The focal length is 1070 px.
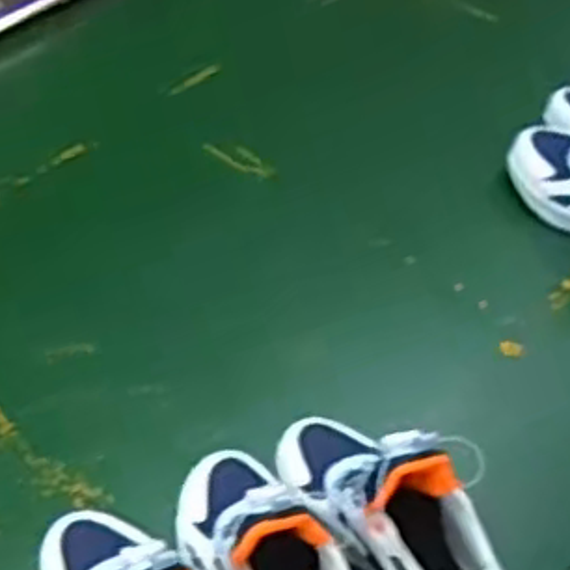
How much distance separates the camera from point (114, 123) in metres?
1.176

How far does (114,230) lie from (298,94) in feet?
0.810

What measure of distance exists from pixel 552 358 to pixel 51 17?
0.633 meters

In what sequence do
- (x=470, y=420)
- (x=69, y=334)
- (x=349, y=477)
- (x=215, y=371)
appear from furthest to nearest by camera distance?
(x=69, y=334), (x=215, y=371), (x=470, y=420), (x=349, y=477)

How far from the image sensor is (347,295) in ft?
3.780

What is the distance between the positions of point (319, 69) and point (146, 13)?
196 millimetres

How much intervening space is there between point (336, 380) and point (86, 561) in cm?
35.6

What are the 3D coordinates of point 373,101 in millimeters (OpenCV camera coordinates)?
(91, -186, 1127)

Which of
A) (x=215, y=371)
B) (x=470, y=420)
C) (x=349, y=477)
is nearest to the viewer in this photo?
(x=349, y=477)

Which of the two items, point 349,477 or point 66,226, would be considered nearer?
point 349,477

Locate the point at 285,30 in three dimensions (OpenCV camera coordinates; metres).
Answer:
(0.001, -0.265, 1.165)

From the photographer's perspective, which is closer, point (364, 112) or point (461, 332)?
point (461, 332)

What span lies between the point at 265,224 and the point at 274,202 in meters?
0.026

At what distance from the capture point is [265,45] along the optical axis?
116.8 centimetres

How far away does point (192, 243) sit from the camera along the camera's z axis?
1.184 metres

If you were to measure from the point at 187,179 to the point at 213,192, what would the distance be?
3.2 cm

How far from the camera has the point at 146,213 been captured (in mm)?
1185

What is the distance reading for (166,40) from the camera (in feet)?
3.868

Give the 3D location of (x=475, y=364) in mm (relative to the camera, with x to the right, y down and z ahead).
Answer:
(173, 72, 963)

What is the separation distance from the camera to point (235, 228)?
1179 millimetres

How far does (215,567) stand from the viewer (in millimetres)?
724

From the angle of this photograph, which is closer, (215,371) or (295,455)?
(295,455)

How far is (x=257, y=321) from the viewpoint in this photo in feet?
3.855
